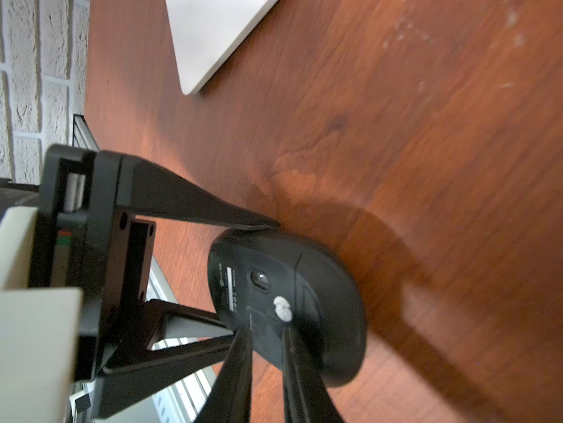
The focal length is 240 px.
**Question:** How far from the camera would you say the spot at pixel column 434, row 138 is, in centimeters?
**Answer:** The depth is 9 cm.

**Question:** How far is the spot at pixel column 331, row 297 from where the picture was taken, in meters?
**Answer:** Somewhere near 0.09 m.

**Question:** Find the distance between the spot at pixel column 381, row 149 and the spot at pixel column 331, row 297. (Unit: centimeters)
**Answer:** That's roughly 6 cm.

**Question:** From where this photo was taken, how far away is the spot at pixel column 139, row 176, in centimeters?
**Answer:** Looks like 9 cm.

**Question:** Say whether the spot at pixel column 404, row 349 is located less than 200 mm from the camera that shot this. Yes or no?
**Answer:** yes

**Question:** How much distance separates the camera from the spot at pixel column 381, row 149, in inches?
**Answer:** I'd say 4 in.

